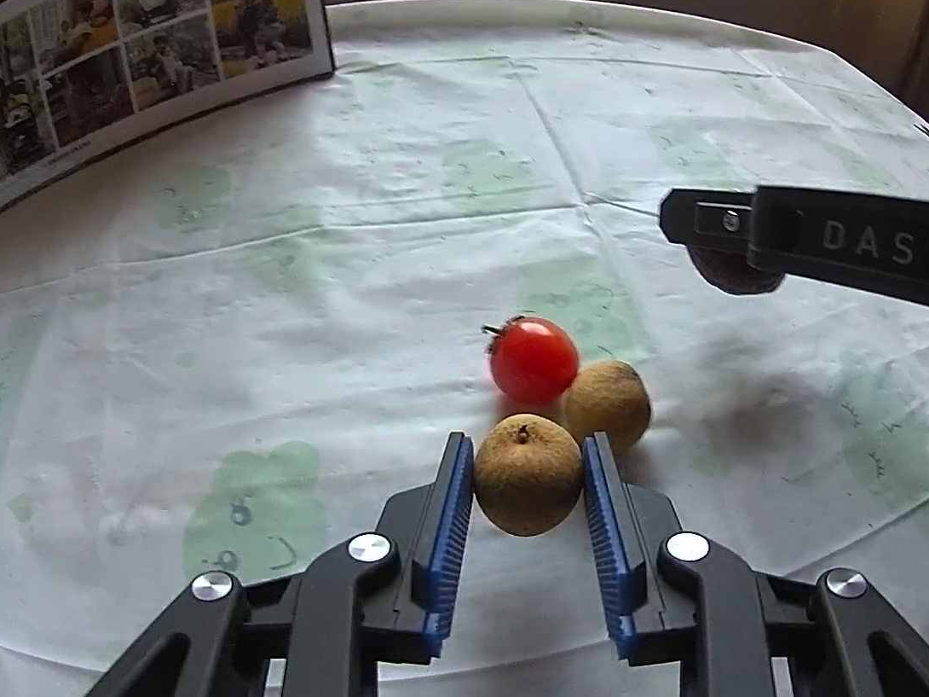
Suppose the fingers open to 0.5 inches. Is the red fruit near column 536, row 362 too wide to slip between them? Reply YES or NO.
YES
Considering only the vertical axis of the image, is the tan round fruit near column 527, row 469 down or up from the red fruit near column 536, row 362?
Down
